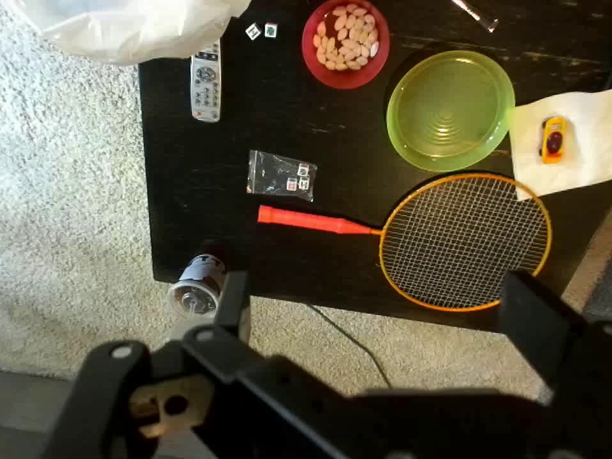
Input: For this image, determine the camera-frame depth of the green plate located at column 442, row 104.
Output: 73.5 cm
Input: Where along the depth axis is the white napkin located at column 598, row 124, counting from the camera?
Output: 73.3 cm
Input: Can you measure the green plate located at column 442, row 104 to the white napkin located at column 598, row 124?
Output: 23.8 cm
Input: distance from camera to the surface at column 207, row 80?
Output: 72.5 cm
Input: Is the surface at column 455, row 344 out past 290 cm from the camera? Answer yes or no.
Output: no
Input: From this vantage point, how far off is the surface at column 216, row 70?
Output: 71.7 cm
